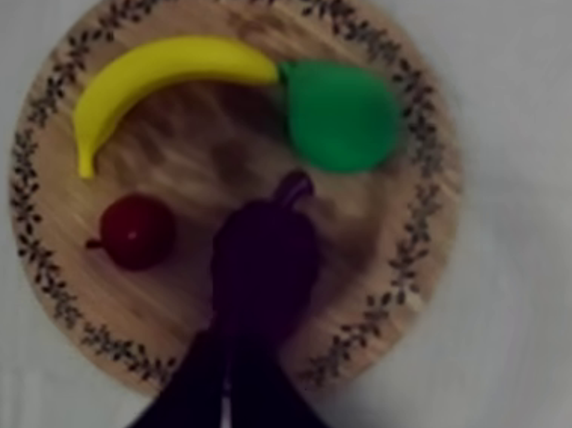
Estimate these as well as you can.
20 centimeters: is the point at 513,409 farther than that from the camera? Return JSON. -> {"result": true}
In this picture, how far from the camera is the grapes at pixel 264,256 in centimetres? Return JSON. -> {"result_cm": 33.3}
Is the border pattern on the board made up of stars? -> No, it is a leafy vine pattern.
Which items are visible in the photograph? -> A banana, a green fruit, a red fruit, a purple fruit, a round board and a dark gripper.
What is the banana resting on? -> The banana is resting on a round wooden board.
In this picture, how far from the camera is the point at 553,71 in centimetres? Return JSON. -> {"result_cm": 36.3}
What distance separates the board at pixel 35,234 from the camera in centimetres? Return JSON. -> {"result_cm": 38.6}
